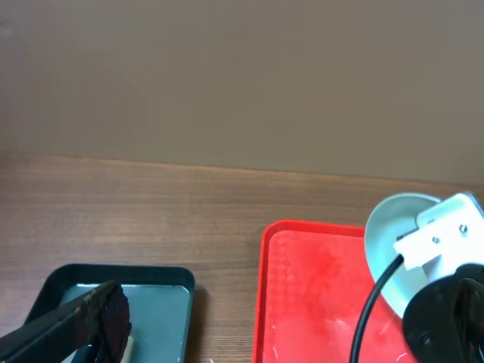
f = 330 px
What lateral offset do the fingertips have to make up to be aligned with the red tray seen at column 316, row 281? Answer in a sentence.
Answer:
The left/right displacement of the red tray seen at column 316, row 281 relative to the tool tip is 3.9 centimetres right.
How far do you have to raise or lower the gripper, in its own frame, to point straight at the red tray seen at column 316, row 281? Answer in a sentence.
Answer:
The up/down offset of the red tray seen at column 316, row 281 from the tool axis, in the gripper's frame, is 29.4 centimetres down.
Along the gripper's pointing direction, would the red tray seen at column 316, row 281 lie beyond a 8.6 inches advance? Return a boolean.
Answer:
True
